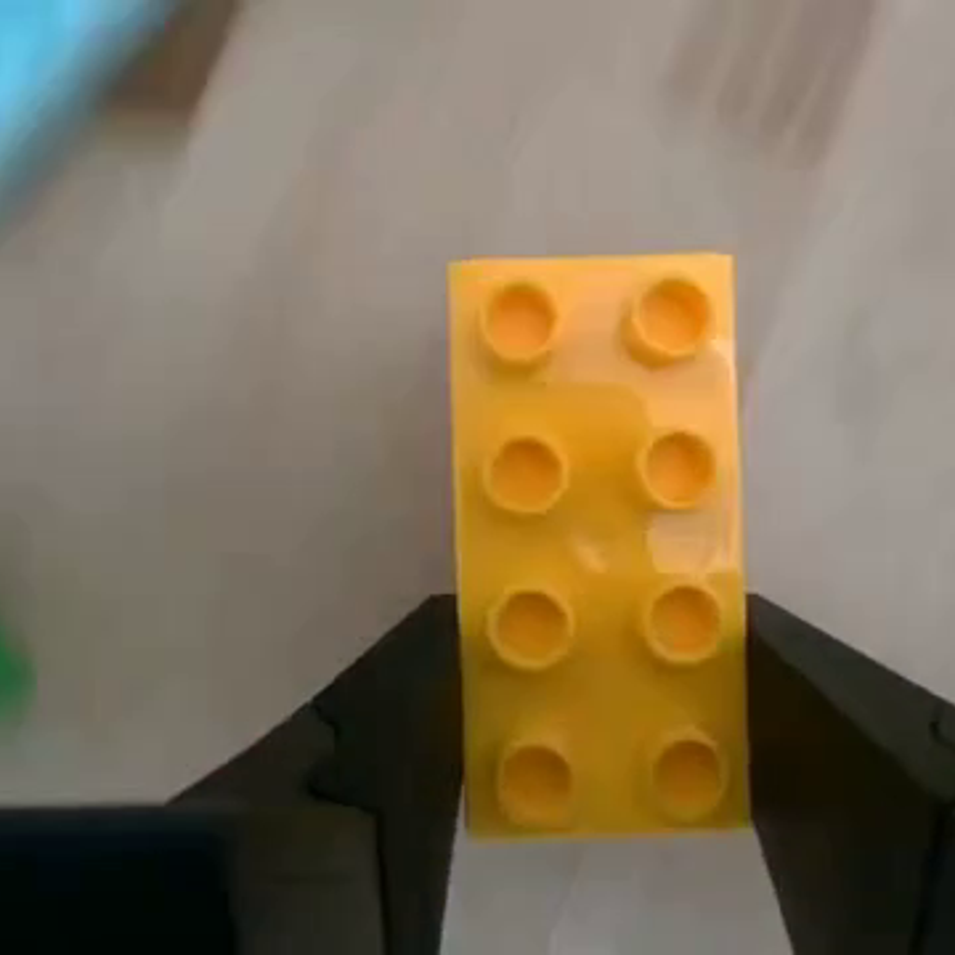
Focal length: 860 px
How wide is the small yellow plastic building brick, for grasping purposes, in inches?

1.2 inches

In this picture, how far from the camera is the small yellow plastic building brick, in inches?

3.7 inches

